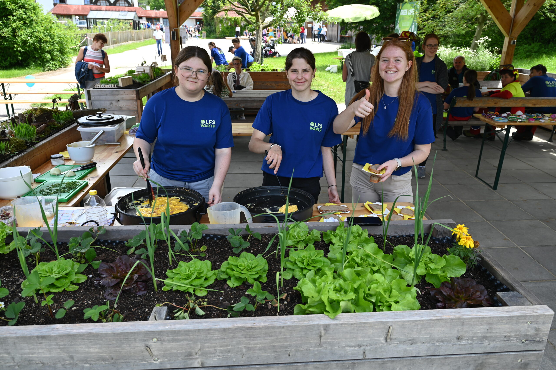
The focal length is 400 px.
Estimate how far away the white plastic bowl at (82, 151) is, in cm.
301.6
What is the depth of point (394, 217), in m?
2.12
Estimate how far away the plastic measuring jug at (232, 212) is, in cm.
187.8
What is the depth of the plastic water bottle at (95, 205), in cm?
205.9
